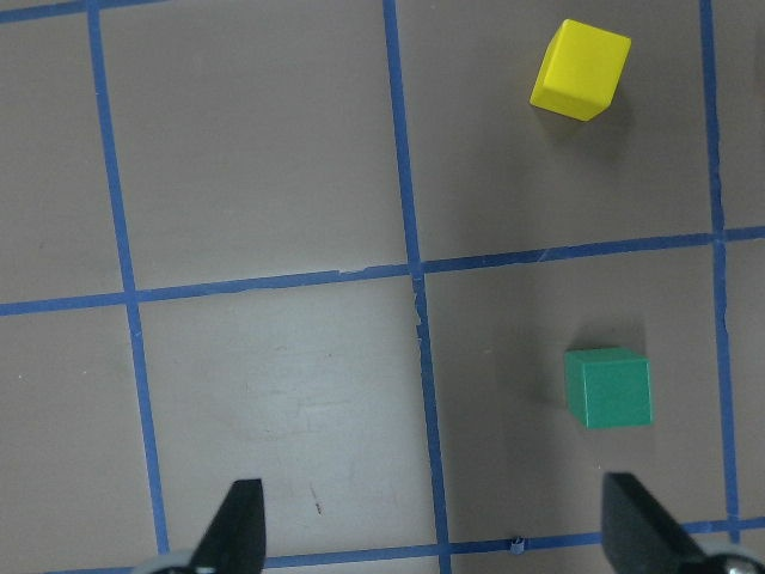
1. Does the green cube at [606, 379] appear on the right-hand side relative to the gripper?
Yes
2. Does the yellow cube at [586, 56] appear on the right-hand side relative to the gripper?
Yes
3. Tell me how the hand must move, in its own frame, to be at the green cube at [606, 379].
It's 15 centimetres right, 4 centimetres down and 24 centimetres forward in the gripper's frame.
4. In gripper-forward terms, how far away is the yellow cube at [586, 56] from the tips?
Around 25 centimetres forward.
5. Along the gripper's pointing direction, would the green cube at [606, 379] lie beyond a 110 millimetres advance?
Yes
